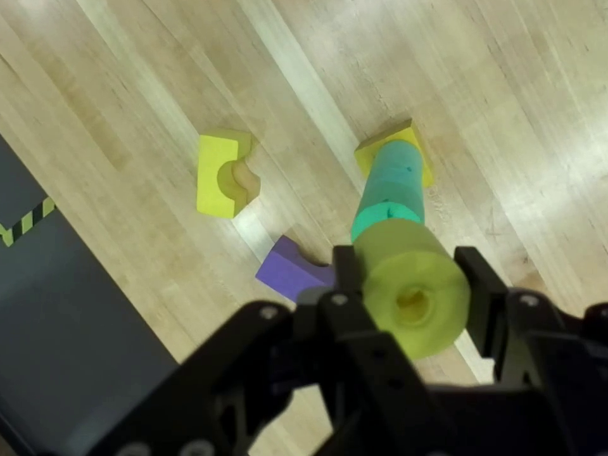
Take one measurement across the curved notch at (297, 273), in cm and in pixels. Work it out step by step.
Real size ~ 4.2 cm
Edges: (282, 295), (307, 259)
Apparent size = sqrt((307 - 282)**2 + (295 - 259)**2) = 44 px
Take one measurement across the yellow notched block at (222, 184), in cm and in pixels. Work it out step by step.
Real size ~ 8.0 cm
Edges: (220, 217), (226, 130)
Apparent size = sqrt((226 - 220)**2 + (217 - 130)**2) = 87 px
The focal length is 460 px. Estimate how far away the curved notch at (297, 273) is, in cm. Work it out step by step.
Depth = focal length * real size / apparent size = 460 * 4.2 / 44 = 43.9 cm
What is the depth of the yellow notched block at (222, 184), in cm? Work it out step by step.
Depth = focal length * real size / apparent size = 460 * 8.0 / 87 = 42.3 cm
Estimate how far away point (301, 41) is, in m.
0.41
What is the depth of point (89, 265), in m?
1.84
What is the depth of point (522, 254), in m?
0.43
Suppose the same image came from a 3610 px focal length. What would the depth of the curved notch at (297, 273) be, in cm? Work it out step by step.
Depth = focal length * real size / apparent size = 3610 * 4.2 / 44 = 344.6 cm
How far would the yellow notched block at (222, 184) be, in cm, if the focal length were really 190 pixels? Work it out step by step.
Depth = focal length * real size / apparent size = 190 * 8.0 / 87 = 17.5 cm
